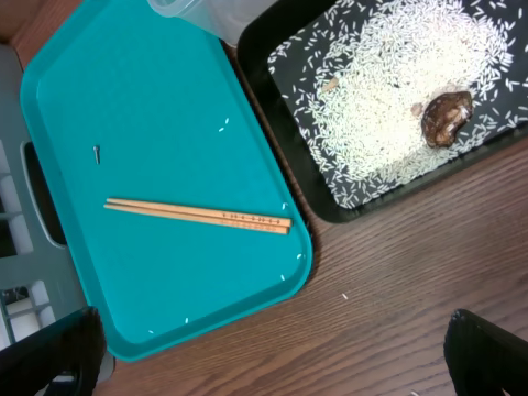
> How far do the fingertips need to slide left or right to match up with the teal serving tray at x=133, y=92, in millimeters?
Maybe 165 millimeters to the left.
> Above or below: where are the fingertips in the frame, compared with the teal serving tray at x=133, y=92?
In the frame, the fingertips are below the teal serving tray at x=133, y=92.
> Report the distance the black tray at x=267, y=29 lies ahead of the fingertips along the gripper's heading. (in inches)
Approximately 11 inches.
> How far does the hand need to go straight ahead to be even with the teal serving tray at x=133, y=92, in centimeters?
35 centimeters along the approach axis.
